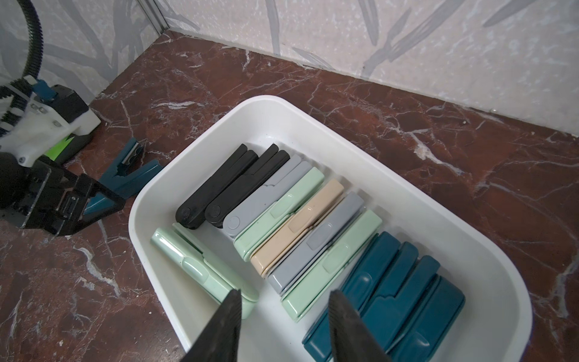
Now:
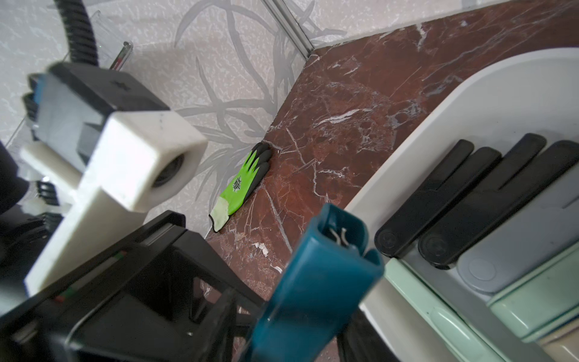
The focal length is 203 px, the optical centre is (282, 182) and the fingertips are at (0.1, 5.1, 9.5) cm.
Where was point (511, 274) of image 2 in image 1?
[245, 223]
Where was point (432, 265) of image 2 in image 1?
[212, 225]
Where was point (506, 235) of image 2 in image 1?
[248, 201]
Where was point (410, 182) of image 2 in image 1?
[208, 168]
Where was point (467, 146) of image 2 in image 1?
[244, 148]
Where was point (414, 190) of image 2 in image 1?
[210, 175]
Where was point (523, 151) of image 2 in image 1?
[266, 154]
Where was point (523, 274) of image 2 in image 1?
[250, 222]
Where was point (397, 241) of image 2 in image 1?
[191, 213]
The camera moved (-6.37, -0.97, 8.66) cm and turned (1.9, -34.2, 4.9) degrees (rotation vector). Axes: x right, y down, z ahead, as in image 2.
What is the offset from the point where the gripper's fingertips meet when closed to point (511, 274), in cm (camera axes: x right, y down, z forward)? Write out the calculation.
Match in image 1: (245, 223)
Lens distortion: small
Without the rotation = (245, 223) rotated by (-1.9, 34.2, -4.9) degrees = (376, 232)
Shift in x = 376 - 511 = -135 px
Pixels from centre = 376 - 282 = 94 px
Depth = (focal length · move right - pixels from centre · move ahead) / shift = (203 · (-6.37) - 94 · 8.66) / (-135) = (-1293.11 - 814.04) / (-135) = -2107.15 / (-135) = 15.6 cm
Right of the camera ≈ 17.6 cm
Down from the camera ≈ 6.6 cm
From the fingertips = (right, down, depth) - fingertips = (17.6, 6.6, 15.6) - (0.1, 5.1, 9.5) = (17.5, 1.5, 6.1) cm
Between the fingers? no
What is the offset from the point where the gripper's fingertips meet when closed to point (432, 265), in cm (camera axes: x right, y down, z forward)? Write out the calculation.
Match in image 1: (212, 225)
Lens distortion: small
Without the rotation = (212, 225) rotated by (-1.9, 34.2, -4.9) degrees = (341, 232)
Shift in x = 341 - 432 = -91 px
Pixels from centre = 341 - 282 = 59 px
Depth = (focal length · move right - pixels from centre · move ahead) / shift = (203 · (-6.37) - 59 · 8.66) / (-91) = (-1293.11 - 510.94) / (-91) = -1804.05 / (-91) = 19.8 cm
Right of the camera ≈ 14.6 cm
Down from the camera ≈ 7.6 cm
From the fingertips = (right, down, depth) - fingertips = (14.6, 7.6, 19.8) - (0.1, 5.1, 9.5) = (14.5, 2.5, 10.3) cm
Between the fingers? no
